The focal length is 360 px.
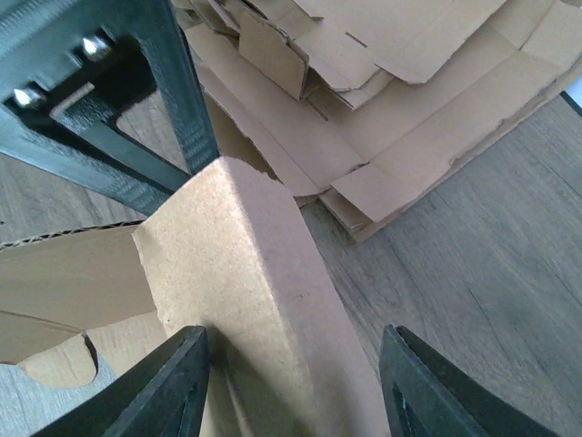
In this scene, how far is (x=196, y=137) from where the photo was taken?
0.109 m

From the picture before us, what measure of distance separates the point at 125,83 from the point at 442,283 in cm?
30.3

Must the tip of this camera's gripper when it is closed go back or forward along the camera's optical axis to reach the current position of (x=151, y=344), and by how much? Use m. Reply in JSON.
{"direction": "forward", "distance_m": 0.188}

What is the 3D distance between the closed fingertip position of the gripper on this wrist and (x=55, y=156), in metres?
0.084

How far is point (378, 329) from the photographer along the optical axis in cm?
30.7

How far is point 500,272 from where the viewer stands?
33.7 cm

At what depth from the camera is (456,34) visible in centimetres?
38.1

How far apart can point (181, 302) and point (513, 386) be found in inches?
12.81

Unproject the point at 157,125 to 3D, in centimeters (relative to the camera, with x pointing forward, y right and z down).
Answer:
(35.0, -13.0, -9.2)

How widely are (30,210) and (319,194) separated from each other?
0.256m

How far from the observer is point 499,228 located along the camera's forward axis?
35.3 cm

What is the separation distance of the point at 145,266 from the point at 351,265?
0.780 ft

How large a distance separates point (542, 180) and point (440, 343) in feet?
0.713

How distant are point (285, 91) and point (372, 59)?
0.333 ft

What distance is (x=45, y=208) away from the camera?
0.311m

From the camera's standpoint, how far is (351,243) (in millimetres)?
331

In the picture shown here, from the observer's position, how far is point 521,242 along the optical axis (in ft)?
1.150

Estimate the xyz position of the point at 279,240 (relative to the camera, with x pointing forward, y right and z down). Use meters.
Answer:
(0.097, -0.003, 0.006)

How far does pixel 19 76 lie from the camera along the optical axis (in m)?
0.086

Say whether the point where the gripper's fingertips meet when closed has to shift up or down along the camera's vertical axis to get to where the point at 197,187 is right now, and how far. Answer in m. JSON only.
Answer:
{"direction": "up", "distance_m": 0.043}

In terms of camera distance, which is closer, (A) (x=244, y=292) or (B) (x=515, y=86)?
(A) (x=244, y=292)

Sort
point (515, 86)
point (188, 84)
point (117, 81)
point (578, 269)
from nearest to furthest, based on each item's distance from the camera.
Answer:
point (188, 84)
point (117, 81)
point (578, 269)
point (515, 86)

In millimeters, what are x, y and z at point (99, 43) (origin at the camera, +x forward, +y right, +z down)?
(89, -48, -44)

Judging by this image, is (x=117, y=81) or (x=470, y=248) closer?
(x=117, y=81)

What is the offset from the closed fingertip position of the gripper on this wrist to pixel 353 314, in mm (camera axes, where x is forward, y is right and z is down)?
(214, 54, 49)

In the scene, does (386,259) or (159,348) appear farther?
(386,259)

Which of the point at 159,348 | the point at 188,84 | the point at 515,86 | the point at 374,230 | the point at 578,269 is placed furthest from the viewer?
the point at 515,86
